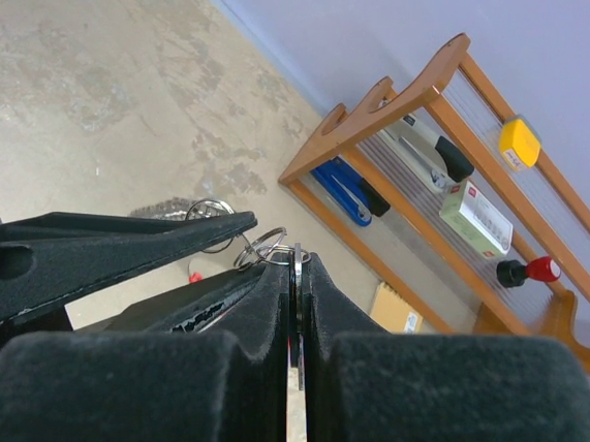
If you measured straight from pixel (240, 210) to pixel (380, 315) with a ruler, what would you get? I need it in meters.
0.285

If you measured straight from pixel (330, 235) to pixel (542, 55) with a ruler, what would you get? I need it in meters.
0.374

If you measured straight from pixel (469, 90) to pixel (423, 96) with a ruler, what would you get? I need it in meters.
0.087

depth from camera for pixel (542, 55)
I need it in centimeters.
48.7

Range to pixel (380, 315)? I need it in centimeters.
65.6

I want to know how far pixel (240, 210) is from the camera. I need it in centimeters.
57.8

